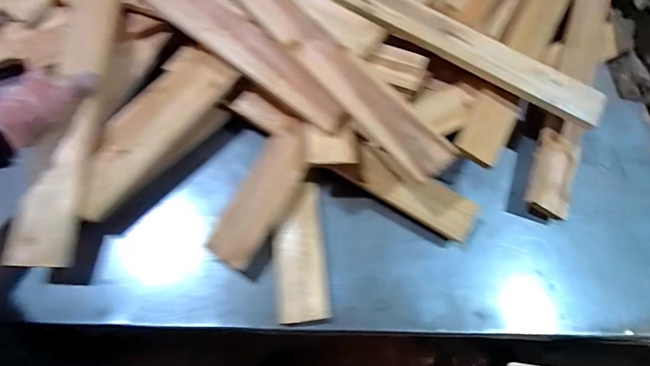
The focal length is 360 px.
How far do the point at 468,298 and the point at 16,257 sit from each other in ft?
1.82

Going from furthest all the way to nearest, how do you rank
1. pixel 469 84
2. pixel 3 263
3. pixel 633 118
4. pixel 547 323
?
pixel 633 118 → pixel 469 84 → pixel 547 323 → pixel 3 263

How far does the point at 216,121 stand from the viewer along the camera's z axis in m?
0.55

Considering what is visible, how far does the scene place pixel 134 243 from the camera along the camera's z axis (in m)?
0.49

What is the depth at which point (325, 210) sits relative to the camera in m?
0.51

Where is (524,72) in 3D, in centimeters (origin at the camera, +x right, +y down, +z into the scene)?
(28.9, -16.0, 51.6)

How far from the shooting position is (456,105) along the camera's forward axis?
0.53 m

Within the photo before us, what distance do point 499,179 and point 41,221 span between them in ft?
2.04

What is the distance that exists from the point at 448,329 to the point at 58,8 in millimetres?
744

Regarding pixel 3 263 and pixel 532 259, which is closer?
pixel 3 263

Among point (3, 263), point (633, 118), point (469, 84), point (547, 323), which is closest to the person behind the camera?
point (3, 263)

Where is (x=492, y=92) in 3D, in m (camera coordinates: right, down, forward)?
(0.251, -0.136, 0.537)

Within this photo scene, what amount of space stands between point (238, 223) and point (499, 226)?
14.63 inches

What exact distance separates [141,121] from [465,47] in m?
0.48

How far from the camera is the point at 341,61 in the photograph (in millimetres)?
478

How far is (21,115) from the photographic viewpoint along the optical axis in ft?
1.36

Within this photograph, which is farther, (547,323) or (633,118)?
(633,118)

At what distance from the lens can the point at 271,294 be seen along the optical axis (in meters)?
0.46

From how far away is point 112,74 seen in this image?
55.0 centimetres

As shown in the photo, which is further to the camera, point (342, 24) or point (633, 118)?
point (633, 118)

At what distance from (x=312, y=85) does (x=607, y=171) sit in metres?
0.48

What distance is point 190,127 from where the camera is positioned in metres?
0.51

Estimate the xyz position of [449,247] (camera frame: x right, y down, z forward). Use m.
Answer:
(0.176, 0.092, 0.505)
